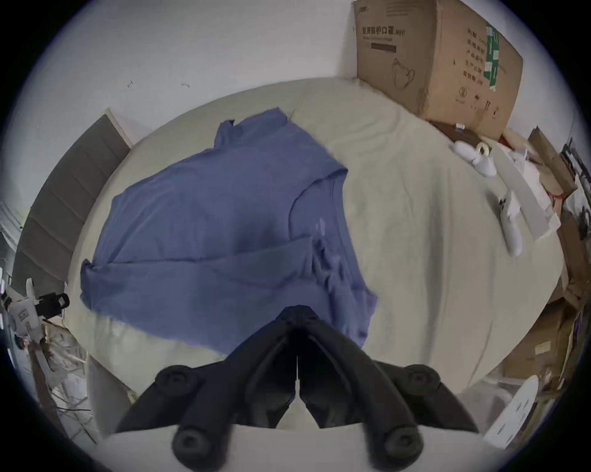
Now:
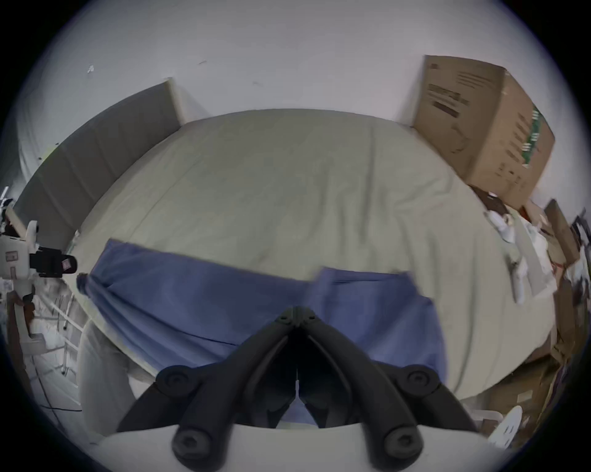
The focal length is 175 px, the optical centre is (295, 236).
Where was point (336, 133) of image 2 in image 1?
[259, 107]
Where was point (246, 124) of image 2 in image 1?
[178, 129]
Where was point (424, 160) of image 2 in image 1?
[364, 105]
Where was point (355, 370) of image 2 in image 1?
on the gripper
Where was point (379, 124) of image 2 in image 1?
[315, 83]
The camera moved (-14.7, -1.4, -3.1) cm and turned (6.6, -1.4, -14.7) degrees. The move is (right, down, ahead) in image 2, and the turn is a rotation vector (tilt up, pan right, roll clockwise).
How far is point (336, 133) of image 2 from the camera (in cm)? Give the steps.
Match in image 1: (259, 107)
Lens distortion: too large to triangulate
Depth by eye ≈ 54.0 cm
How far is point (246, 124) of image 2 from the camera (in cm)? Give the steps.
Match in image 1: (178, 129)
Lens distortion: too large to triangulate
Depth by eye ≈ 62.9 cm
